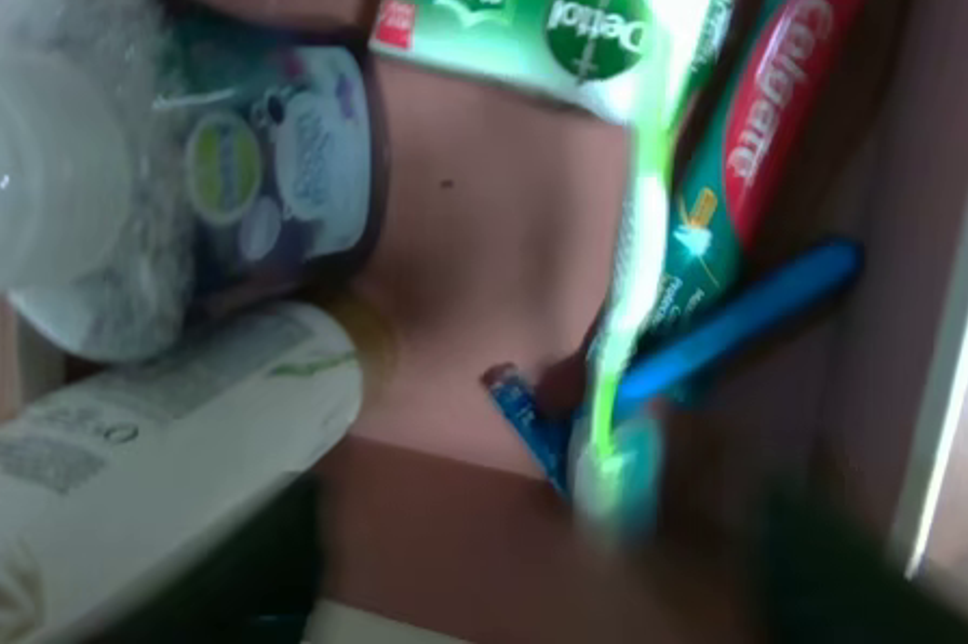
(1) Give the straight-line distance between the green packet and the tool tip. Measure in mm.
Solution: 132
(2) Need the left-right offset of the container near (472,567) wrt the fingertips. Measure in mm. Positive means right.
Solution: -13
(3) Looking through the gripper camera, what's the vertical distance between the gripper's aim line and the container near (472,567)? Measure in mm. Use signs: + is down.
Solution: 85
